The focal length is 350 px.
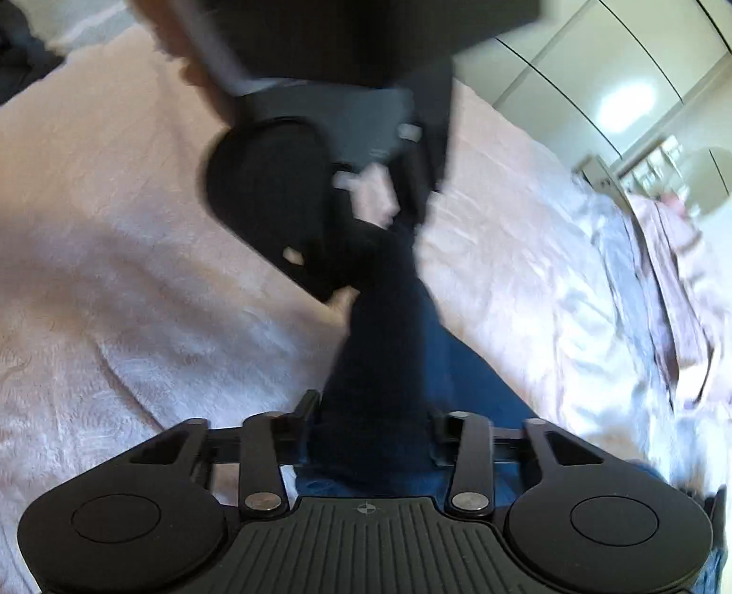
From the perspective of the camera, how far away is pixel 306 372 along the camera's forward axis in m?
0.213

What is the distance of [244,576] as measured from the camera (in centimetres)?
3.6

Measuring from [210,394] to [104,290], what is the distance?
0.094m

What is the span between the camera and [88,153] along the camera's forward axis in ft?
0.671

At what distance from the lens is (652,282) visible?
70.9cm

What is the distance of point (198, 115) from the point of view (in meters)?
0.288

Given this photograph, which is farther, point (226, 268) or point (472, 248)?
point (472, 248)

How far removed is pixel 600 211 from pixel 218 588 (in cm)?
115.3

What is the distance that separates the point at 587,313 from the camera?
0.498 m

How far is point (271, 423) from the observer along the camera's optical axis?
0.088 metres

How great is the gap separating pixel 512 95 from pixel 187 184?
1.809 m

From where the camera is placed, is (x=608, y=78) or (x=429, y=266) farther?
(x=608, y=78)

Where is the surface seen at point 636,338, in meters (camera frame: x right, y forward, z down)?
(0.586, 0.587, 0.082)

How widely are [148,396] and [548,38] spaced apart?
1928mm

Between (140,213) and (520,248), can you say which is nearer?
(140,213)

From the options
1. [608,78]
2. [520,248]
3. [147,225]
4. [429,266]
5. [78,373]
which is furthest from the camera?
[608,78]

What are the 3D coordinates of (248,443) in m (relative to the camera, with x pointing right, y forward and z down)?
(-0.028, 0.076, 0.035)

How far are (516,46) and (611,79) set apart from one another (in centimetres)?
51.6

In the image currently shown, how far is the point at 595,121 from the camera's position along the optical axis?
137.9 centimetres

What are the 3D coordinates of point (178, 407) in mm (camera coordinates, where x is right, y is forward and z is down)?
(-101, 162, 59)

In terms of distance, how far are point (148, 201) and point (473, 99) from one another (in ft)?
2.949

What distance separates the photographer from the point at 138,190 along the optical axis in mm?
215

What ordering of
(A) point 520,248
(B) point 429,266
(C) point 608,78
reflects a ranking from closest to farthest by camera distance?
(B) point 429,266, (A) point 520,248, (C) point 608,78
